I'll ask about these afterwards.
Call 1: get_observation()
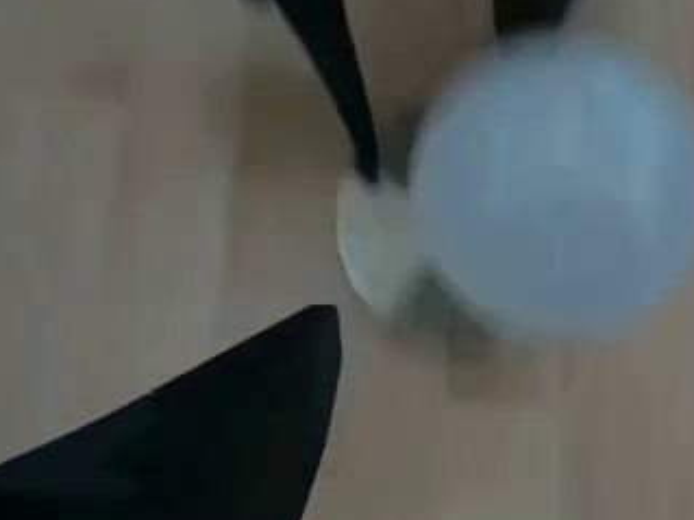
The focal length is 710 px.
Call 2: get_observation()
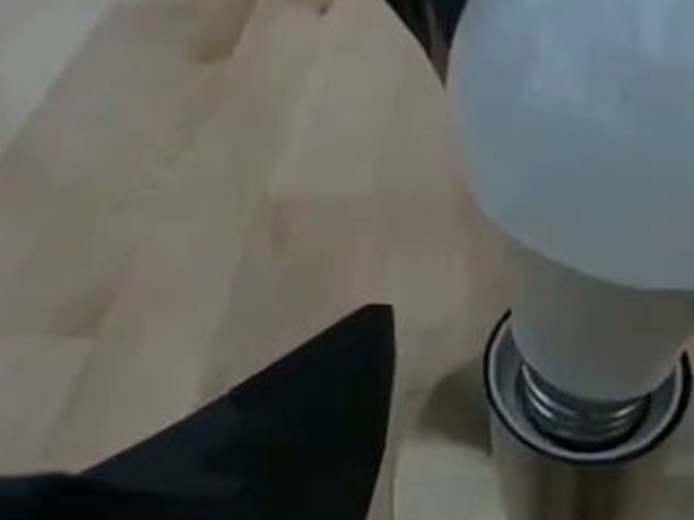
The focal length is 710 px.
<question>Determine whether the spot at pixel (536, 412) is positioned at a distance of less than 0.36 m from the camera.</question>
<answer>Yes</answer>
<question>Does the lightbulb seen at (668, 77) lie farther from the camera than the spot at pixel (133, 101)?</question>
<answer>No</answer>
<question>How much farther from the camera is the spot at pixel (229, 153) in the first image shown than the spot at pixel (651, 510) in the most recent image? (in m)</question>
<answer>0.103 m</answer>
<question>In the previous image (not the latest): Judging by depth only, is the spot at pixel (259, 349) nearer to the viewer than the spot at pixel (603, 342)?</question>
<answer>Yes</answer>
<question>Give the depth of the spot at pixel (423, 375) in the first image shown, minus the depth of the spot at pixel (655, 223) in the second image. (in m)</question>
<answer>0.181 m</answer>
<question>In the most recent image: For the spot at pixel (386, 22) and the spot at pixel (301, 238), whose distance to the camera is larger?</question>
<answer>The spot at pixel (386, 22)</answer>
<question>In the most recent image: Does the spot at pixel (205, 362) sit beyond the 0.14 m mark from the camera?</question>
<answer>Yes</answer>
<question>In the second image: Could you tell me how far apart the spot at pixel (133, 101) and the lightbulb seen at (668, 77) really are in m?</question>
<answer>0.316 m</answer>
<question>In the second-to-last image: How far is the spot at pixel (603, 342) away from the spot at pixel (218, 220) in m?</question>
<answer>0.152 m</answer>
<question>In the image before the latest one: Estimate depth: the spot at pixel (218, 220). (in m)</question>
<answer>0.277 m</answer>
